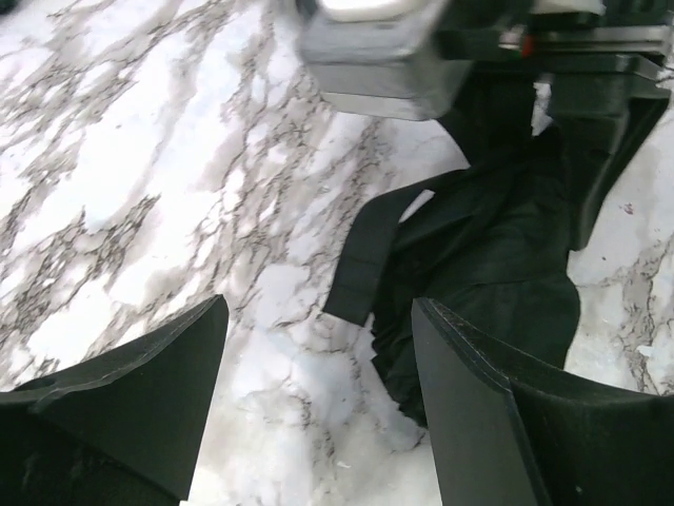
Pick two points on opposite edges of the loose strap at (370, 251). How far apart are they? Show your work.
Real size ≈ 7.2 cm
Edges: (332, 315), (411, 185)
Size in pixels = √((411 − 332)² + (315 − 185)²) = 152 px
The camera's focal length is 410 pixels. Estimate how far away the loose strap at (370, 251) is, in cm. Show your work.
Depth = focal length × real size ÷ size in pixels = 410 × 7.2 ÷ 152 = 19.4 cm
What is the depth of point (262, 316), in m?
0.245
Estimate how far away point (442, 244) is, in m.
0.182
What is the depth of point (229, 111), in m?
0.314
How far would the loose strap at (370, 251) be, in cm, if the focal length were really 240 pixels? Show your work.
Depth = focal length × real size ÷ size in pixels = 240 × 7.2 ÷ 152 = 11.4 cm
